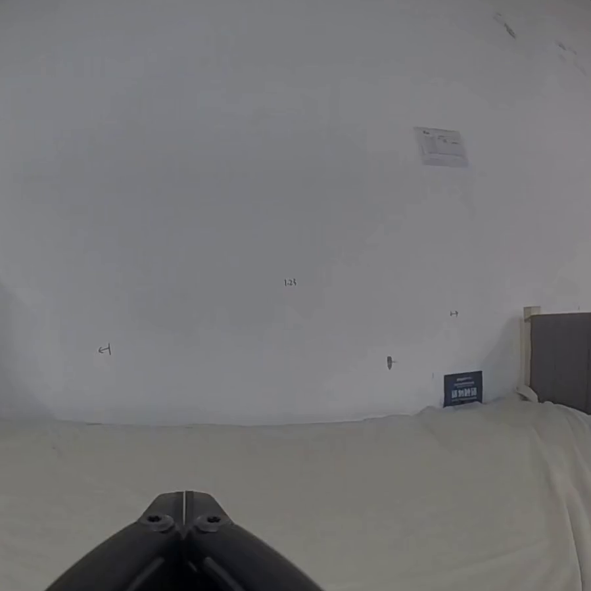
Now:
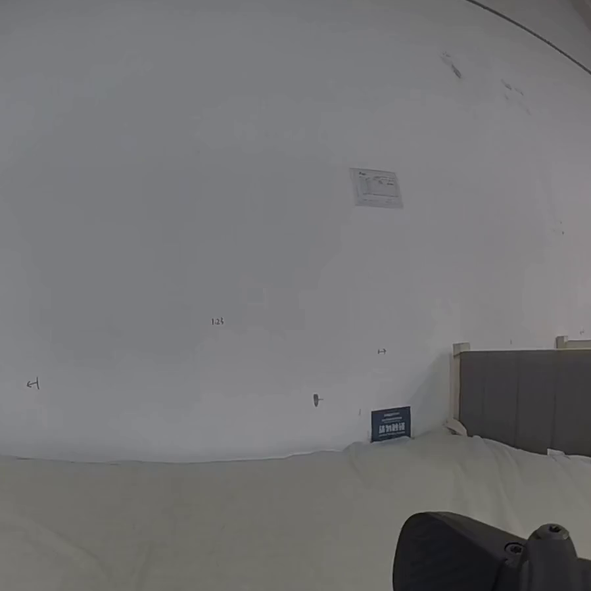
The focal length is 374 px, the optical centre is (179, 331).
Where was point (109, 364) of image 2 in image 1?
[182, 328]
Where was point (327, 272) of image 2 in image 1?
[398, 232]
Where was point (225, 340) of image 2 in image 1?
[298, 301]
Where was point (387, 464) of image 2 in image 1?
[463, 429]
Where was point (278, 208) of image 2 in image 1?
[345, 168]
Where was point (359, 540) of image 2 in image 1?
[443, 497]
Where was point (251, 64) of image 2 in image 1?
[306, 27]
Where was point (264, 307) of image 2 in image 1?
[336, 268]
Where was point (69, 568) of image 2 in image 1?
hidden
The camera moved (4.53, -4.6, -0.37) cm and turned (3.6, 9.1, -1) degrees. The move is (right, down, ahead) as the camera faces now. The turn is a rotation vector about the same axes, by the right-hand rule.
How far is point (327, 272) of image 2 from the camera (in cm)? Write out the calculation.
In image 1: (398, 232)
Lens distortion: too large to triangulate
Estimated depth ≈ 127.2 cm
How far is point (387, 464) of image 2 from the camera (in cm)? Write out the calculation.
In image 1: (463, 429)
Lens distortion: too large to triangulate
Estimated depth ≈ 93.8 cm
